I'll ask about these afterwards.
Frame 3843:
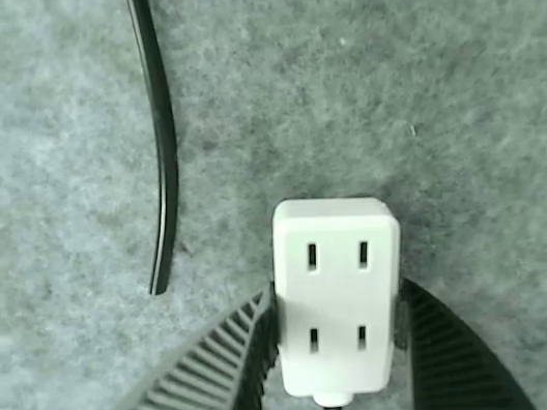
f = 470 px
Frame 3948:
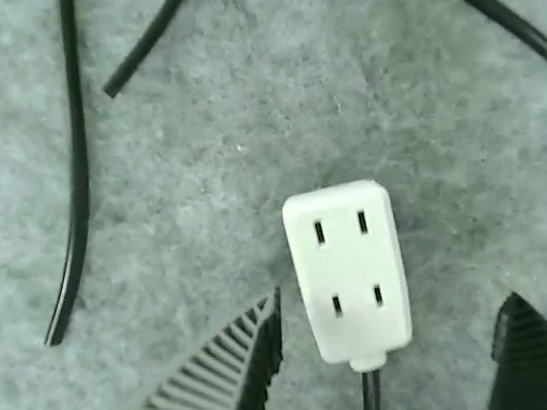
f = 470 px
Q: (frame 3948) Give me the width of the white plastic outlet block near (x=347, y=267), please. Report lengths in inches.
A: 1.1 inches
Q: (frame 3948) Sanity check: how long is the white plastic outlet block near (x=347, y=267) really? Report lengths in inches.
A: 2.1 inches
